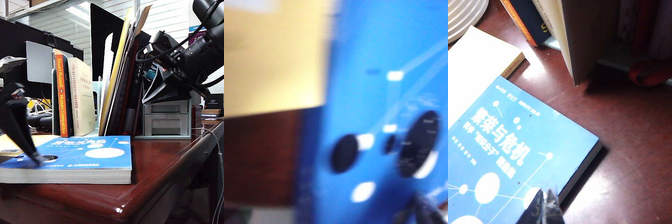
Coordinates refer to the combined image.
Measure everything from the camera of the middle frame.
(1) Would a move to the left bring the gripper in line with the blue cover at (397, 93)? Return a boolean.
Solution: False
